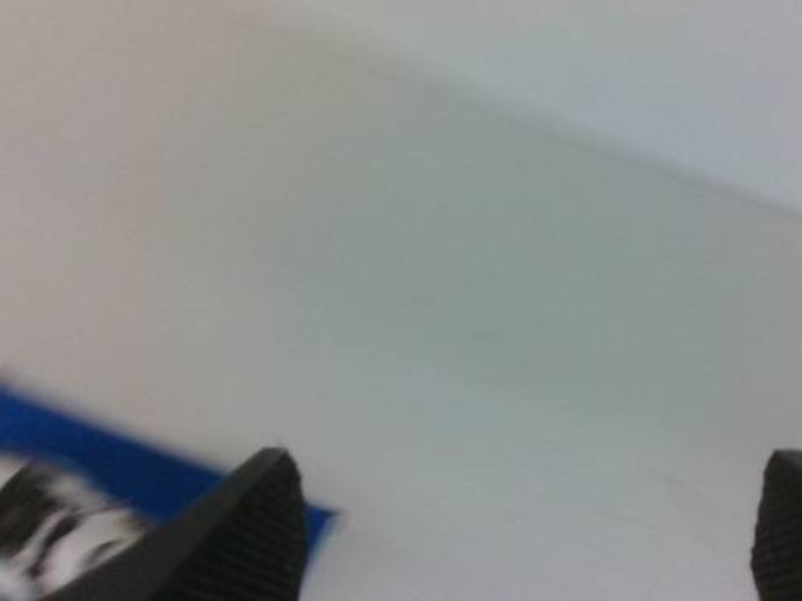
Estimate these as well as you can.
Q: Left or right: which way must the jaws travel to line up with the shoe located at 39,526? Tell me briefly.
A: Pretty sure it's left.
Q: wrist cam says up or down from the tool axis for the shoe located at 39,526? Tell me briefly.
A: Should be down.
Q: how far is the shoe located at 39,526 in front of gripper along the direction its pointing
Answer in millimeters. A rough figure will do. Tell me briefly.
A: Roughly 175 mm.
